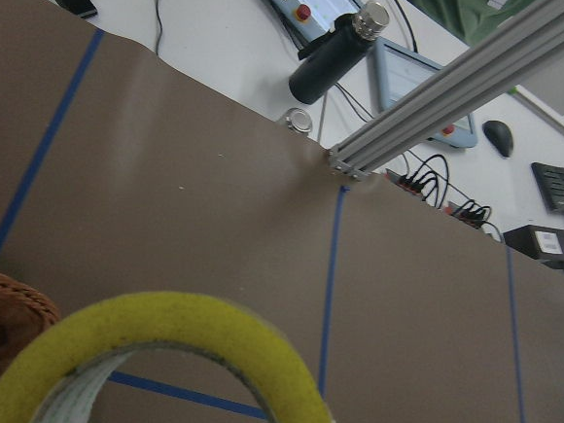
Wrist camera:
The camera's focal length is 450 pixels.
Please determine how far apart the surface at (443,347) and the surface at (487,299) are. Give it in cm. Around 16.0 centimetres
Ranking the surface at (24,361) and the surface at (196,161) by distance from the camera, which comes out farther? The surface at (196,161)
What's the spatial distance between the surface at (530,193) and the surface at (297,72)? Give it in cm. Around 89.3 centimetres
Determine whether the surface at (297,72) is located at a distance greater than 40 centimetres from the camera. Answer yes or no. Yes
Quick one: the surface at (530,193) nearer the lens than the surface at (496,326)? Answer yes or no. No
The surface at (443,347) is how far from the camera? Give it in cm. Around 82.4 centimetres
Estimate the real-world distance between the surface at (196,161) and the surface at (496,326). Give it in cm. Around 67.6 centimetres
Quick one: depth of the surface at (487,299)? Give it in cm. Around 90.8 centimetres
